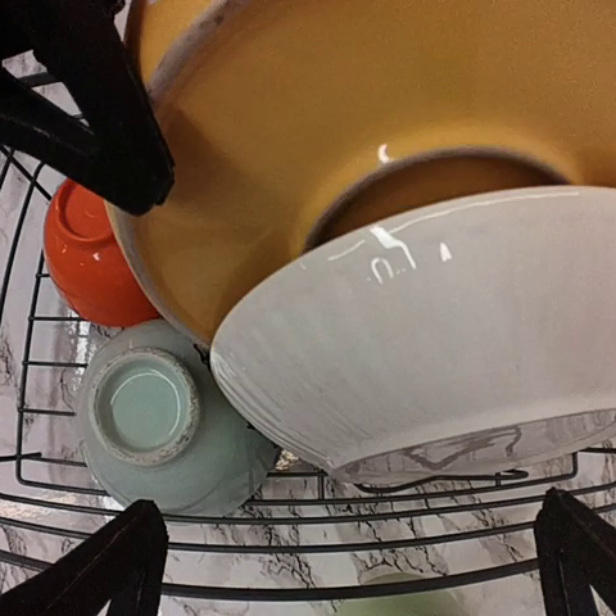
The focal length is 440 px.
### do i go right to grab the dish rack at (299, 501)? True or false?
False.

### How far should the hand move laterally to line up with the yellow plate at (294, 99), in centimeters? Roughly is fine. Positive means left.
1

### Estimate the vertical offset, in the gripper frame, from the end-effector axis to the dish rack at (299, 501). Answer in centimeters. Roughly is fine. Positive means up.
-12

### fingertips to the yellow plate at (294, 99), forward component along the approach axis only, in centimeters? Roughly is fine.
2

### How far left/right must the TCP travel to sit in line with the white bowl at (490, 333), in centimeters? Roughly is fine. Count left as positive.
-2

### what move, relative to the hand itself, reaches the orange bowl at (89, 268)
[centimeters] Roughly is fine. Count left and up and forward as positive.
(14, 1, 14)

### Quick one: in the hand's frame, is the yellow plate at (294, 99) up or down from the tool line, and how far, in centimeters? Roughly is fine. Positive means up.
9

